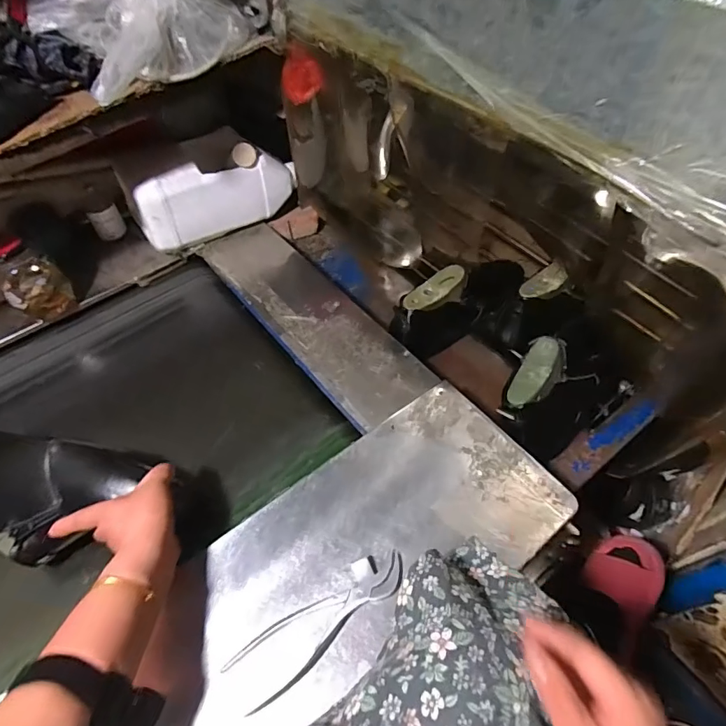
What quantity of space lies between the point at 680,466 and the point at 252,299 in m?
0.93

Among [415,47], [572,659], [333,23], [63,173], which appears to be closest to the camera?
[572,659]

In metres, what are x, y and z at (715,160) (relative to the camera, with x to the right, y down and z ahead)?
(0.264, -0.152, 0.354)

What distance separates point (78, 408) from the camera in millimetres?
678

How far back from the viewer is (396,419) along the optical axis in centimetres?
59.8

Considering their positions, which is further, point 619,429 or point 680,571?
point 680,571

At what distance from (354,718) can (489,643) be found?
0.12 m

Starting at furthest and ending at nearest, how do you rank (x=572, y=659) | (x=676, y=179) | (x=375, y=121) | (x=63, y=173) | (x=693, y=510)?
(x=693, y=510)
(x=63, y=173)
(x=375, y=121)
(x=676, y=179)
(x=572, y=659)

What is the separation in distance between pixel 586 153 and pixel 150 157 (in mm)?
759

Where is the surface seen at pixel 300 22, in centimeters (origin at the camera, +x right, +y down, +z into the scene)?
(-8.6, -46.7, 64.6)

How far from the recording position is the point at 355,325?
70.8 cm

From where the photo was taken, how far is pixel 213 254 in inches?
32.58

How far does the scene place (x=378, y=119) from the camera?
647mm

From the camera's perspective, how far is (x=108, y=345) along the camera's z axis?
74.0cm

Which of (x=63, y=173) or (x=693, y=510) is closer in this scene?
(x=63, y=173)

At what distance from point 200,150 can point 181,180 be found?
0.14m

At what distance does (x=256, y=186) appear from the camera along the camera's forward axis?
0.82 m

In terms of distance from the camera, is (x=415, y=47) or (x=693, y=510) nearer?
(x=415, y=47)

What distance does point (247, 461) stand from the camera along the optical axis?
600mm

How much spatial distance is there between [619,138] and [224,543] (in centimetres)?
53.8

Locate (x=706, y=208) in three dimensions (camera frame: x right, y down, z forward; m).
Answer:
(0.278, -0.125, 0.381)

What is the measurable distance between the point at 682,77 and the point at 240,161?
0.64 meters

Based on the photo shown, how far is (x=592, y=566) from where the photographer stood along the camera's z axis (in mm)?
737
